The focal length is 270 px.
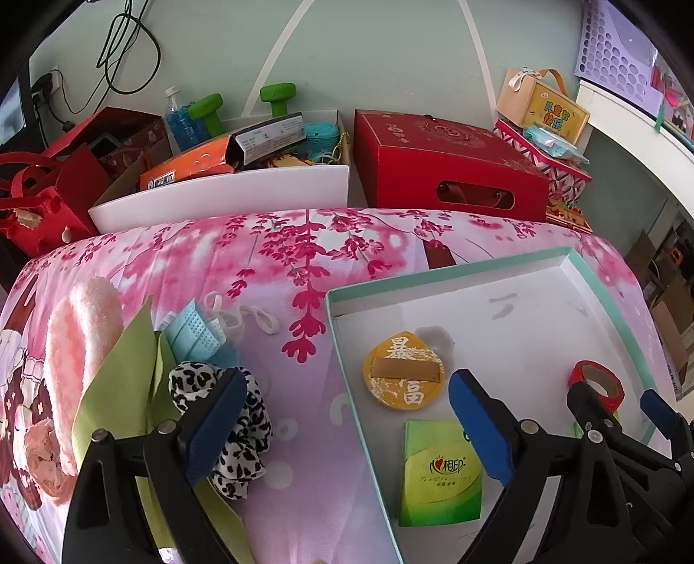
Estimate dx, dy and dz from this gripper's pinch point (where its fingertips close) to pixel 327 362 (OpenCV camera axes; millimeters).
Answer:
(-12, 9, 46)

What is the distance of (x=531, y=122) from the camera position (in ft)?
1.22

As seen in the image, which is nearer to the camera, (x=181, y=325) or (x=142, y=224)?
(x=181, y=325)

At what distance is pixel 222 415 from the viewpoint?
8.0 cm

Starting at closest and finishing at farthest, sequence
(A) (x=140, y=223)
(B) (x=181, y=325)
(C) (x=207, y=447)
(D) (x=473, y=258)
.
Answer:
1. (C) (x=207, y=447)
2. (B) (x=181, y=325)
3. (D) (x=473, y=258)
4. (A) (x=140, y=223)

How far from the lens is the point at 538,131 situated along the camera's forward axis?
34.8cm

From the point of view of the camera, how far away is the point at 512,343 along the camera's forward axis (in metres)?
0.18

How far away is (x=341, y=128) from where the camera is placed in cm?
41.0

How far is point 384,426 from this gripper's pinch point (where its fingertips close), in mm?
53

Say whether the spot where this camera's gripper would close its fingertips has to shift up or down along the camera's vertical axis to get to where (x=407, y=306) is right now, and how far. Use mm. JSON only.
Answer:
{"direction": "up", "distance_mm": 29}

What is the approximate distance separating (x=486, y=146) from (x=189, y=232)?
1.606 feet

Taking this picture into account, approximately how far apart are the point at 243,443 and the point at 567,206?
66.3cm

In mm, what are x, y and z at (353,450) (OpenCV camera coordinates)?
(5, 91, 141)

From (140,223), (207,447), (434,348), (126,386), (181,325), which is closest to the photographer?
(207,447)

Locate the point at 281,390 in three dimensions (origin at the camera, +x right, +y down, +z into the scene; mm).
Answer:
(-42, 60, 162)

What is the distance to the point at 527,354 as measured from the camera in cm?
17.7

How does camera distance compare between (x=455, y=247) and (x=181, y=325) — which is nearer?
(x=181, y=325)

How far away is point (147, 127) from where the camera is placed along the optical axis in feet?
1.16

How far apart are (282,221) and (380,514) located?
26.9 cm

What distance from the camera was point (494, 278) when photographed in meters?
0.22

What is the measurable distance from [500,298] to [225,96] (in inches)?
23.89

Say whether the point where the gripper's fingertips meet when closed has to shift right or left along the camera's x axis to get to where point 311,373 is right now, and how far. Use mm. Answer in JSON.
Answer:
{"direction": "left", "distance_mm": 23}

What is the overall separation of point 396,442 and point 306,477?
0.188 feet

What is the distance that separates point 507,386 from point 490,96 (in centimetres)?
62.8

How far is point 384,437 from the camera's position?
0.473 feet

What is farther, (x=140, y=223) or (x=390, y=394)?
(x=140, y=223)

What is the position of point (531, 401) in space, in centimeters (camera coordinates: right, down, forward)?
(13.9, 7.7, 15.3)
